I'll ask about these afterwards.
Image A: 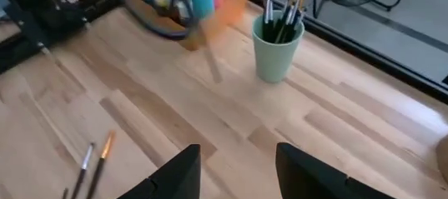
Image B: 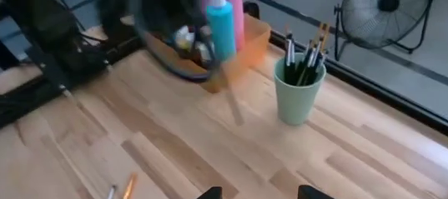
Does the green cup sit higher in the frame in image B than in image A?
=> no
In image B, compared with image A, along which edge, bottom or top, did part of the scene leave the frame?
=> bottom
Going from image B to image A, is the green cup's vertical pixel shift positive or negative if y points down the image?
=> negative
